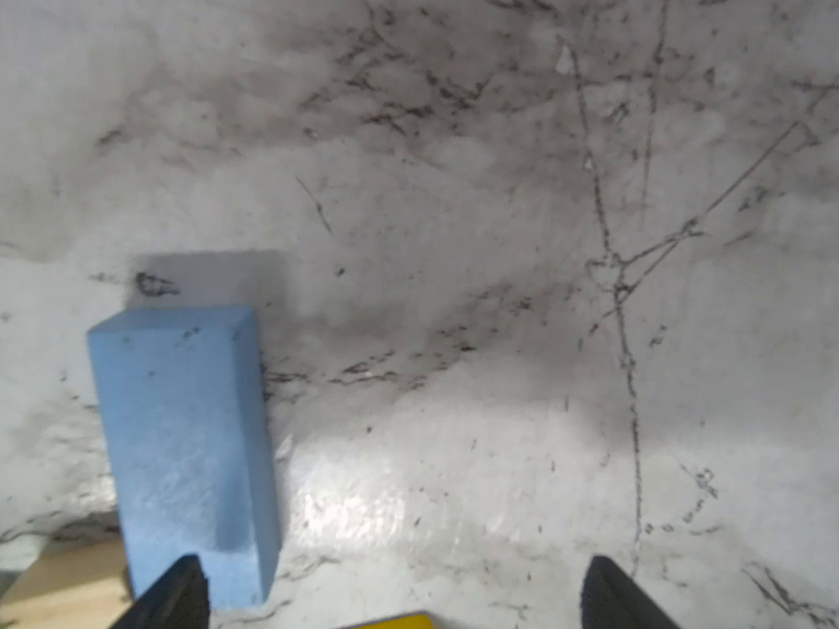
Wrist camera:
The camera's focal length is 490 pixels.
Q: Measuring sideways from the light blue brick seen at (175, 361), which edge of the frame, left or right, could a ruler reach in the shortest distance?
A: Left.
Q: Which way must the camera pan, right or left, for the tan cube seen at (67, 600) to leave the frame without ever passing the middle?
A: Right.
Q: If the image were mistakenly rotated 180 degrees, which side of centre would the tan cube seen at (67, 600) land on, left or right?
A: Right.
